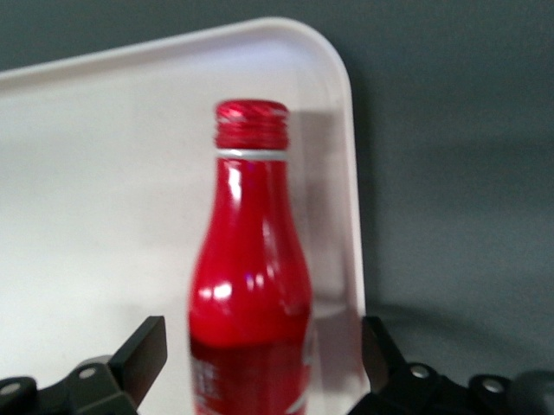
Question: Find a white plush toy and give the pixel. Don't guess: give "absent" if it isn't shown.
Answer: absent

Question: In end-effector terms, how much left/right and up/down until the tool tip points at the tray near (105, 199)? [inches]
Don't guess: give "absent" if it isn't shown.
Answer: 3.6 to the left and 2.1 up

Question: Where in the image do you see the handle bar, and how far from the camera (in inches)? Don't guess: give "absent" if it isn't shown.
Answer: absent

